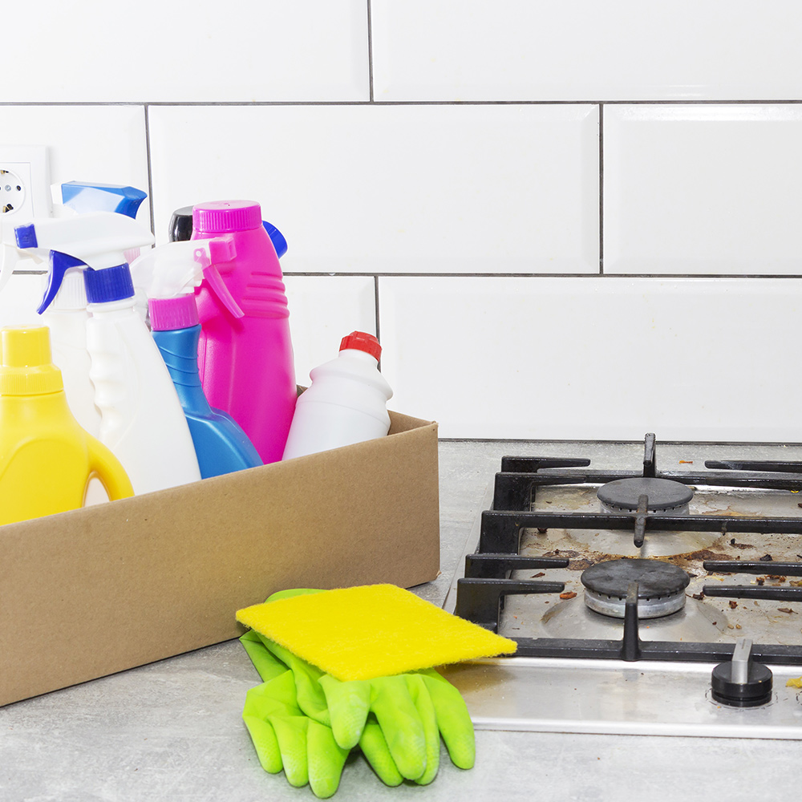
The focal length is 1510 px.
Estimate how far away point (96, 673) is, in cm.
110.1
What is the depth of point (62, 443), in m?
1.076
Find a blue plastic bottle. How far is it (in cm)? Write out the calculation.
Pixel: (197, 410)
Edge pixels: (151, 318), (231, 471)
Span in the image = √((231 - 151)² + (471 - 318)²) = 173 px
Real span ≈ 13.7 cm
Distance = focal length · real span / span in the image = 1510 · 13.7 / 173 = 119.6 cm
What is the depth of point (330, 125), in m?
1.669
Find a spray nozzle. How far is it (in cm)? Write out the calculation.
Pixel: (85, 250)
Edge pixels: (18, 247), (149, 244)
Span in the image = √((149 - 18)² + (247 - 244)²) = 131 px
Real span ≈ 9.8 cm
Distance = focal length · real span / span in the image = 1510 · 9.8 / 131 = 113.0 cm
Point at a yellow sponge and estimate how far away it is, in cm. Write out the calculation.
Pixel: (371, 630)
Edge pixels: (236, 618), (516, 645)
Span in the image = √((516 - 236)² + (645 - 618)²) = 281 px
Real span ≈ 20.0 cm
Distance = focal length · real span / span in the image = 1510 · 20.0 / 281 = 107.5 cm
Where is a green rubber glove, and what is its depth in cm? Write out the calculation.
Pixel: (380, 713)
Edge pixels: (241, 639), (475, 756)
Span in the image = √((475 - 241)² + (756 - 639)²) = 262 px
Real span ≈ 17.2 cm
Distance = focal length · real span / span in the image = 1510 · 17.2 / 262 = 99.1 cm
